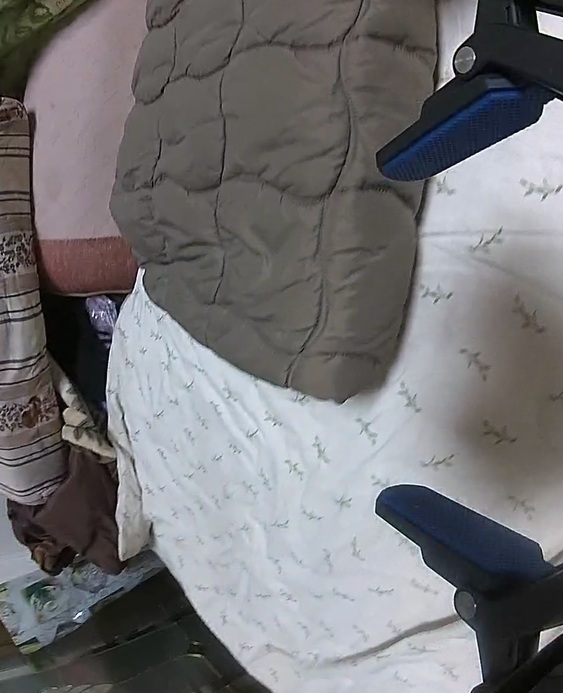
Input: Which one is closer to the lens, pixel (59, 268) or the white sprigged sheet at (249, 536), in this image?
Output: the white sprigged sheet at (249, 536)
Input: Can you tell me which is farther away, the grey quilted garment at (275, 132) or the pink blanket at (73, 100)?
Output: the pink blanket
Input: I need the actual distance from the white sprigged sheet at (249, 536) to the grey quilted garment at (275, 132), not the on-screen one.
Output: 17.4 inches
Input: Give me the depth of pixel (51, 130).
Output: 19.6 inches
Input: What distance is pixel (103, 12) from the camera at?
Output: 17.1 inches
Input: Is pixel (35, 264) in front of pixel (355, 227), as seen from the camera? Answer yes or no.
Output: no
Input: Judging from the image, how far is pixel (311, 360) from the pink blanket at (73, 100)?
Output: 22.9 inches
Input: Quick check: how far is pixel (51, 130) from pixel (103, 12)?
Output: 8.8 inches
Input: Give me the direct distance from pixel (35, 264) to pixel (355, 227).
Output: 22.8 inches
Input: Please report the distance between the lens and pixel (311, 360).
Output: 9.3 inches
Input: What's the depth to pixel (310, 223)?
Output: 8.4 inches
